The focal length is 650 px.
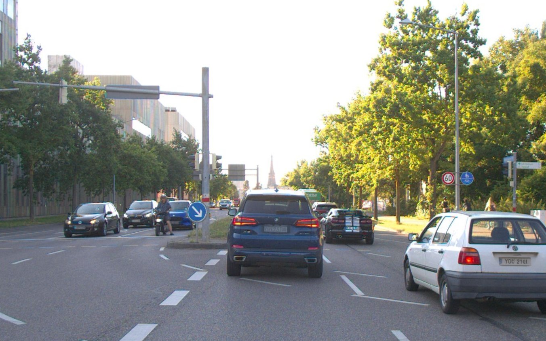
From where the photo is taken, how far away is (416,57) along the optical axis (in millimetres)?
34607

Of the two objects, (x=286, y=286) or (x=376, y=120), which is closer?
(x=286, y=286)

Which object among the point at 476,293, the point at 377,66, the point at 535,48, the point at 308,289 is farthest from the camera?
the point at 535,48

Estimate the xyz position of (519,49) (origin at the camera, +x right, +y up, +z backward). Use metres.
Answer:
(21.09, 9.82, -55.80)

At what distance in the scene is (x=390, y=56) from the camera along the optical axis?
3558 cm

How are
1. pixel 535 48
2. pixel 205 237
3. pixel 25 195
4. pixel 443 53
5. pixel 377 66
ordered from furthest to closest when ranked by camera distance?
pixel 25 195, pixel 535 48, pixel 377 66, pixel 443 53, pixel 205 237

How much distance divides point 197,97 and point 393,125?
17405mm

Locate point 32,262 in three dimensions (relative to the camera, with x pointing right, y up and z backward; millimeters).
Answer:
(-6104, -2238, -16581)

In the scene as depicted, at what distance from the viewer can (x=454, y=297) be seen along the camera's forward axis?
9.09 metres

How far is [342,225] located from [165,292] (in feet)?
47.8

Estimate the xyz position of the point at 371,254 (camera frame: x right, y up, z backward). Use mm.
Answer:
(3086, -2525, -20426)

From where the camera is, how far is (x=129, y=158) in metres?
74.5

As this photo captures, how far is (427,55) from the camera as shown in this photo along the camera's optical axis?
38.4 meters

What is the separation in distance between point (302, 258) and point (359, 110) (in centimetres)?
3460

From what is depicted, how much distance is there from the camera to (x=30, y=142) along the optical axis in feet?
152

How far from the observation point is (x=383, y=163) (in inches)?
1799

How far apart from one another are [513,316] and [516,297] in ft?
2.21

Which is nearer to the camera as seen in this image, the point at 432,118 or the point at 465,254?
the point at 465,254

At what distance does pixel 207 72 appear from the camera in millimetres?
24524

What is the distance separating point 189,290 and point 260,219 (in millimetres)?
1942

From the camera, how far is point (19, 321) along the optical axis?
27.7ft

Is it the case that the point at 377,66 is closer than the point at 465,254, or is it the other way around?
the point at 465,254

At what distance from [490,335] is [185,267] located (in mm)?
8662
